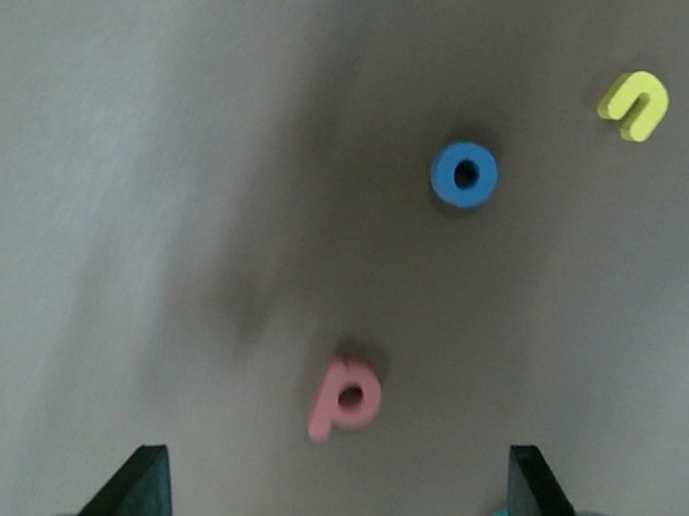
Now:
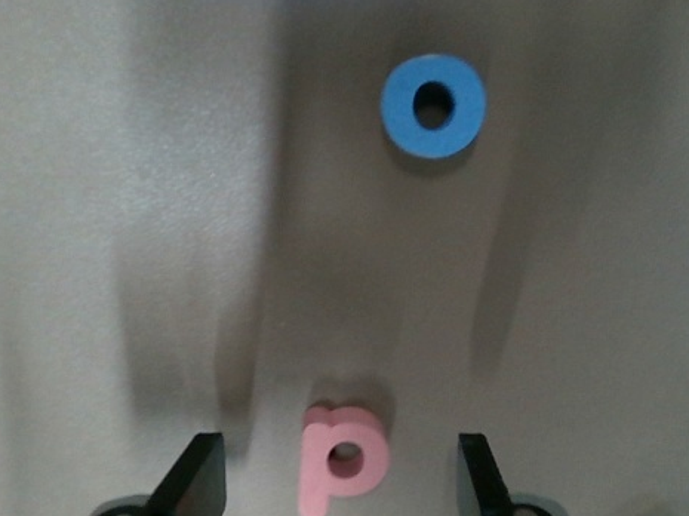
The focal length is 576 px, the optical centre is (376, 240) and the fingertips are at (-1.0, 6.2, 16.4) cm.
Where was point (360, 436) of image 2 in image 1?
[365, 383]
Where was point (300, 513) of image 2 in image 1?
[309, 434]
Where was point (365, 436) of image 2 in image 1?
[367, 386]
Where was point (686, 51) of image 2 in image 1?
[614, 178]
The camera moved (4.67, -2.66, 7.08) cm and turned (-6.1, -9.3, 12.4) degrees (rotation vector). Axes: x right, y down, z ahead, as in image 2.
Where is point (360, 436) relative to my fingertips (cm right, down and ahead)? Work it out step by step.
Same point in image 1: (365, 383)
Lens distortion: small
With the camera's turn undone = (365, 383) rotated by (6.1, 9.3, -12.4) degrees = (482, 310)
Shift in y = 310 - 436 = -126 px
Pixels from centre = 310 - 240 = 70 px
Depth = (focal length * move down - pixels from centre * move ahead) / shift = (576 * (-2.66) - 70 * 7.08) / (-126) = (-1532.16 - 495.6) / (-126) = -2027.76 / (-126) = 16.1 cm
Right of the camera = (x - centre x) * depth / focal length = (360 - 376) * 16.1 / 576 = -0.4 cm
Down from the camera = (y - centre y) * depth / focal length = (436 - 240) * 16.1 / 576 = 5.5 cm
From the fingertips = (right, down, depth) - fingertips = (-0.4, 5.5, 16.1) - (-1.0, 6.2, 16.4) = (0.6, -0.7, -0.3) cm
Is that point where the fingertips would close? yes
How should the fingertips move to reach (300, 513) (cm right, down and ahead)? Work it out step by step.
Same point in image 1: (309, 434)
Lens distortion: small
With the camera's turn undone = (309, 434) rotated by (6.1, 9.3, -12.4) degrees = (438, 368)
Shift in y = 368 - 513 = -145 px
Pixels from centre = 368 - 240 = 128 px
Depth = (focal length * move down - pixels from centre * move ahead) / shift = (576 * (-2.66) - 128 * 7.08) / (-145) = (-1532.16 - 906.24) / (-145) = -2438.4 / (-145) = 16.8 cm
Right of the camera = (x - centre x) * depth / focal length = (300 - 376) * 16.8 / 576 = -2.2 cm
Down from the camera = (y - centre y) * depth / focal length = (513 - 240) * 16.8 / 576 = 8.0 cm
From the fingertips = (right, down, depth) - fingertips = (-2.2, 8.0, 16.8) - (-1.0, 6.2, 16.4) = (-1.2, 1.8, 0.4) cm
Is that point where the fingertips would close? maybe
